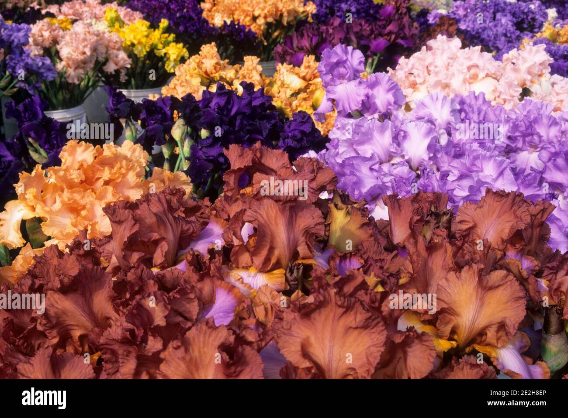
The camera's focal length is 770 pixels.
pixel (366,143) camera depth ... 1.41 m
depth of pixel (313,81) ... 1.90 m
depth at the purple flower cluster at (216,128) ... 1.56 m
